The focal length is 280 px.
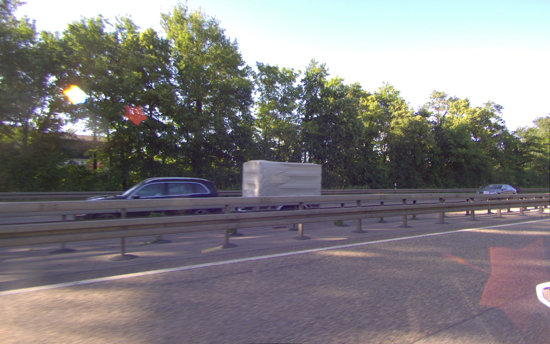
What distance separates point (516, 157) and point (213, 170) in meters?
43.4

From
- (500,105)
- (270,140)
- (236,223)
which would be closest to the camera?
(236,223)

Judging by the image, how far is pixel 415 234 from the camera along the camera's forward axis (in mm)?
7262

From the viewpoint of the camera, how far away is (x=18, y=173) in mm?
16542

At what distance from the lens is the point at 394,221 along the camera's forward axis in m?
10.2

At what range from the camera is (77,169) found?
20.4 meters

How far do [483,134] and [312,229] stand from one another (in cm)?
4296

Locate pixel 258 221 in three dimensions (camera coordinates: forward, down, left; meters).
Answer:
(6.25, 1.02, 0.42)

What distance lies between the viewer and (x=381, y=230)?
7908mm

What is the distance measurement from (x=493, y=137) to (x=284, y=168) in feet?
148

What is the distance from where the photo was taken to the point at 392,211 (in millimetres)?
8404

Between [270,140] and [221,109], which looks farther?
[270,140]

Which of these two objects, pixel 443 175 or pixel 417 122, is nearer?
pixel 417 122

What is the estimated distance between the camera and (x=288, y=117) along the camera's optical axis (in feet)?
97.1

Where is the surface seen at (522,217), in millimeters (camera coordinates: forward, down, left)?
(11129, 1626, -9668)

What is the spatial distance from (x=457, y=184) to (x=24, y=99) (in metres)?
45.4

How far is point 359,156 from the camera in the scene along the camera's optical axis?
32505 millimetres

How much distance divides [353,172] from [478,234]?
22.9 metres

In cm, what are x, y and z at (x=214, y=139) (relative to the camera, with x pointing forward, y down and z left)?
(2043, -239, 452)

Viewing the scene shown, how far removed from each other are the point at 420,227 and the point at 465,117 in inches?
1528

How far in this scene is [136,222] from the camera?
501 cm

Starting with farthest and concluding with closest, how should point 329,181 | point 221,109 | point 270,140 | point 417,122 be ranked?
point 417,122 > point 270,140 > point 221,109 > point 329,181

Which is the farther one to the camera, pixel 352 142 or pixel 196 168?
pixel 352 142
